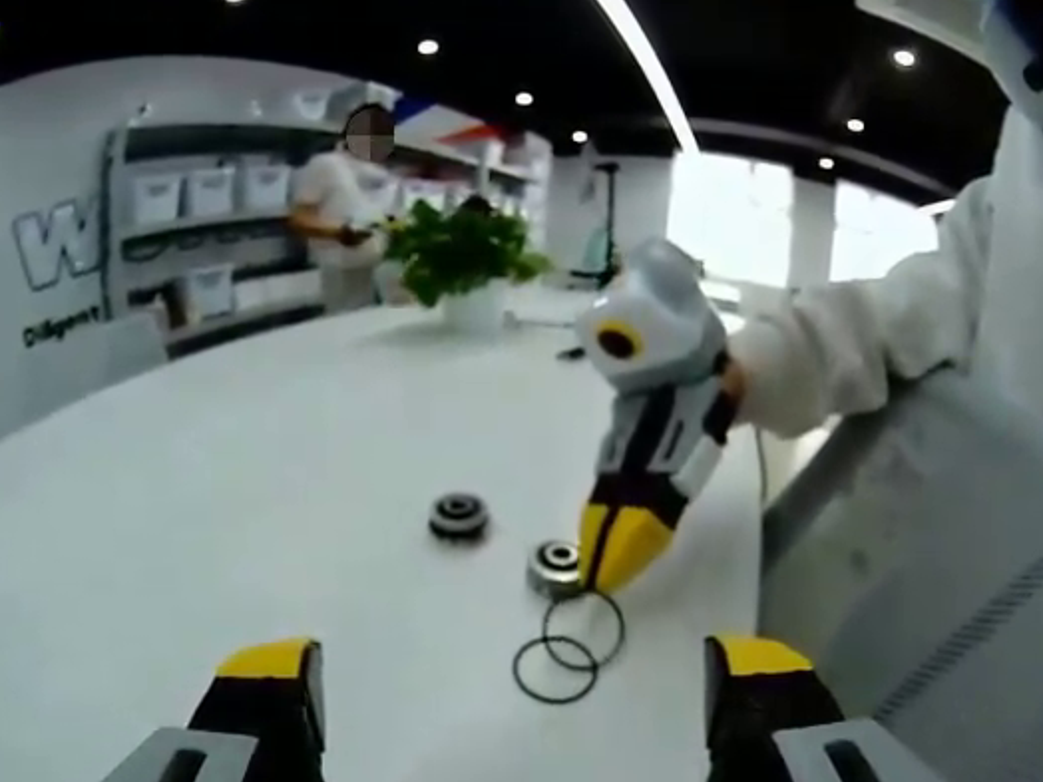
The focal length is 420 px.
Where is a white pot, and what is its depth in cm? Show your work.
Pixel: (478, 315)
Opposite edges: (442, 307), (504, 307)
Apparent size = 504 - 442 = 62 px
Physical size: about 13.7 cm
Distance = focal length * physical size / apparent size = 420 * 13.7 / 62 = 92.8 cm
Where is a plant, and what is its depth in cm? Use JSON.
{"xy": [454, 251], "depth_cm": 79.5}
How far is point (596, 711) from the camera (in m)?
0.175
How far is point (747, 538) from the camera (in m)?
0.295
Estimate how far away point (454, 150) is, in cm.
281.1
